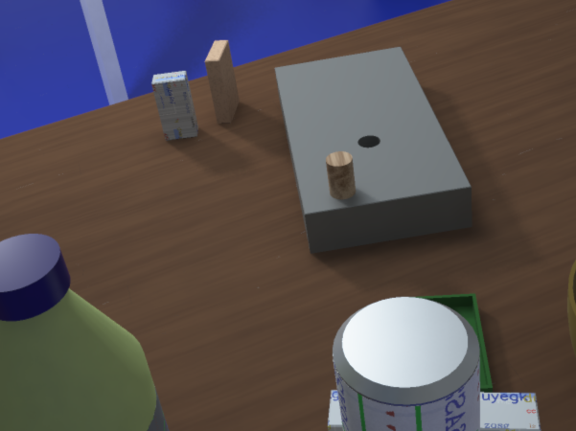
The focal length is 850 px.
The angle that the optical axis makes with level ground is 37°.
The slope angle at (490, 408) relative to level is 0°.
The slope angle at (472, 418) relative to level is 90°.
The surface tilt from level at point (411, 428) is 90°.
